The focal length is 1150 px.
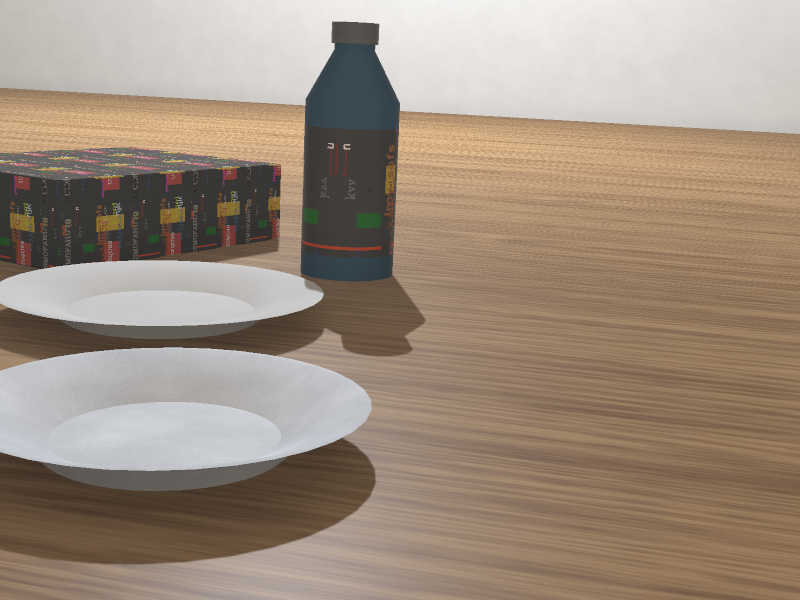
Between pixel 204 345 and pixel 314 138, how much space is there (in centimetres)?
21.2

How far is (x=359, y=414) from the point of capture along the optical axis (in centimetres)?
40.0

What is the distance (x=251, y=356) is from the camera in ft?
1.545

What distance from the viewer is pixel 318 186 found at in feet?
2.374

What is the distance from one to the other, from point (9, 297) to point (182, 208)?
230 millimetres

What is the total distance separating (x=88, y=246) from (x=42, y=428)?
33.9 cm

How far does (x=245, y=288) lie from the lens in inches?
25.63

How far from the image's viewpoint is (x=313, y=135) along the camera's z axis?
0.721 meters

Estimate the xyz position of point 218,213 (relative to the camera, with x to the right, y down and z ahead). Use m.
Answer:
(-0.130, -0.062, 0.824)

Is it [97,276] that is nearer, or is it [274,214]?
[97,276]

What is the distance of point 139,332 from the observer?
1.818 feet

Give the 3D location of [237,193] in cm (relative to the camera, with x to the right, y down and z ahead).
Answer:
(-11.9, -7.8, 83.7)

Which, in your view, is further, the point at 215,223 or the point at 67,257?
the point at 215,223

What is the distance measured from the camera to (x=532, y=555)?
0.333 meters

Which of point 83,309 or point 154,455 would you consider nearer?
point 154,455

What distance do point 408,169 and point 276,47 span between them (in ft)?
6.298

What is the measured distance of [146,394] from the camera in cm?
45.0
